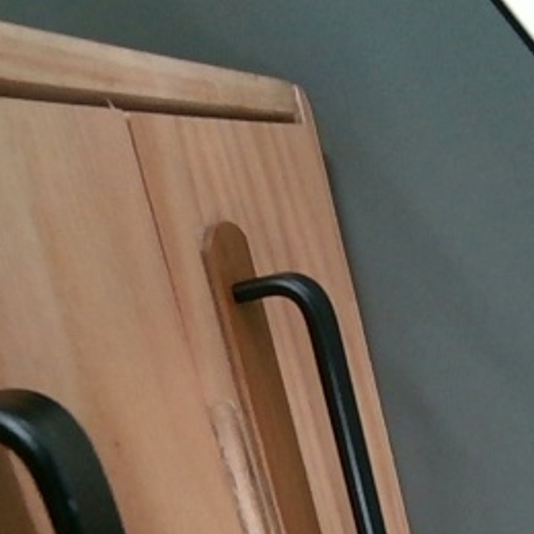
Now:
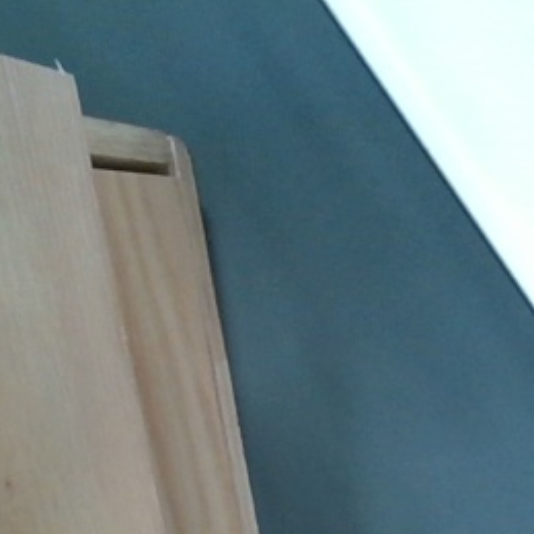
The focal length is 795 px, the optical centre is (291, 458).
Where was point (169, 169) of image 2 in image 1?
[298, 117]
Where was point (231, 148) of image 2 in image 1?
[354, 92]
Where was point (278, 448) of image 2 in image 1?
[413, 380]
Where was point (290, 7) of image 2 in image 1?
out of view
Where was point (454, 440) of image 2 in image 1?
out of view
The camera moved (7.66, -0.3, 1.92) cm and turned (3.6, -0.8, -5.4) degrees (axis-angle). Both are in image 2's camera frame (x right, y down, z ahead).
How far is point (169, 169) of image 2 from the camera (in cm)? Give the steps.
Match in image 1: (298, 117)
Lens distortion: small
With the camera's turn undone = (298, 117) rotated by (-3.6, 0.8, 5.4) degrees = (338, 177)
Parallax in x = 338 - 169 = 169 px
Pixels from centre = 338 - 291 = 47 px
Depth = (focal length * move right - pixels from centre * move ahead) / parallax = (795 * 7.66 - 47 * 1.92) / 169 = (6089.7 - 90.24) / 169 = 5999.46 / 169 = 35.5 cm
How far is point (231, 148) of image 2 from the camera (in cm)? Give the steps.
Match in image 1: (354, 92)
Lens distortion: small
With the camera's turn undone = (354, 92) rotated by (-3.6, 0.8, 5.4) degrees = (394, 158)
Parallax in x = 394 - 231 = 163 px
Pixels from centre = 394 - 291 = 103 px
Depth = (focal length * move right - pixels from centre * move ahead) / parallax = (795 * 7.66 - 103 * 1.92) / 163 = (6089.7 - 197.76) / 163 = 5891.94 / 163 = 36.1 cm
